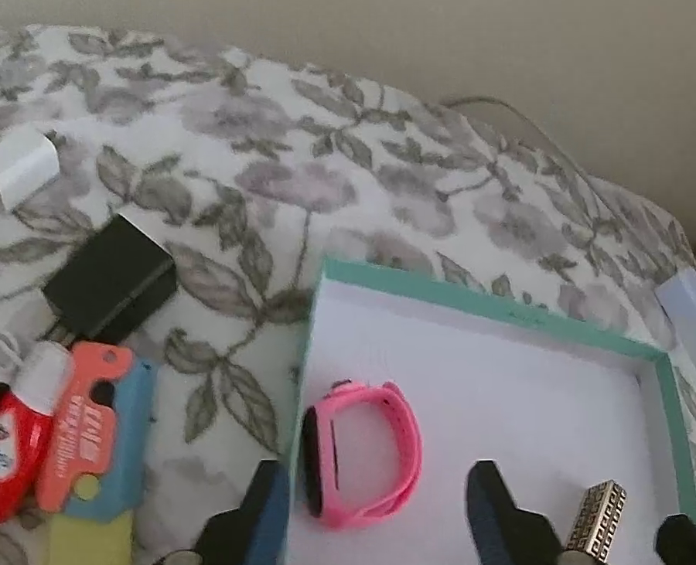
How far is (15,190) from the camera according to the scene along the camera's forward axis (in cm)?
20.8

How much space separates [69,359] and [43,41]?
1.105ft

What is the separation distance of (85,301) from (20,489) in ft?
0.261

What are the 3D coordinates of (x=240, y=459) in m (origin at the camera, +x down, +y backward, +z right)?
(0.071, -0.181, -0.045)

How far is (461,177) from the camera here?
0.332 metres

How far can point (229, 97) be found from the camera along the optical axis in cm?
31.5

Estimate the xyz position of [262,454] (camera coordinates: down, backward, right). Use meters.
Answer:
(0.070, -0.185, -0.036)

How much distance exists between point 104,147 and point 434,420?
246 millimetres

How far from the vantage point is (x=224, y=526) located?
0.272ft

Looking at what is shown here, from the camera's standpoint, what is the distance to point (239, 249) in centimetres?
24.2

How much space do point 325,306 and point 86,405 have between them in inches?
4.68

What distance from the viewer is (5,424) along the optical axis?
0.432ft

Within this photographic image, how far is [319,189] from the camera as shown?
0.282 m

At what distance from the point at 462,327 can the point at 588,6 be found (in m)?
0.316

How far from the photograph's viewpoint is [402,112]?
1.190 ft

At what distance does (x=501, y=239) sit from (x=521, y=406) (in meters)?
0.122

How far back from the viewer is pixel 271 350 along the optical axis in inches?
8.43

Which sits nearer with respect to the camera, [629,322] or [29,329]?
[29,329]

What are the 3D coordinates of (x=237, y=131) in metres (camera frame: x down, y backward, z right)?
(-0.099, -0.294, -0.072)

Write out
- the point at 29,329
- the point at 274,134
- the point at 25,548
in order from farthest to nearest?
the point at 274,134 → the point at 29,329 → the point at 25,548

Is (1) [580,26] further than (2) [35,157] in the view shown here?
Yes

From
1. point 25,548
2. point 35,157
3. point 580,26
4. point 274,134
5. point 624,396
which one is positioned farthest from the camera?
point 580,26

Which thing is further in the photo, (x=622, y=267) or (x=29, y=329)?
(x=622, y=267)
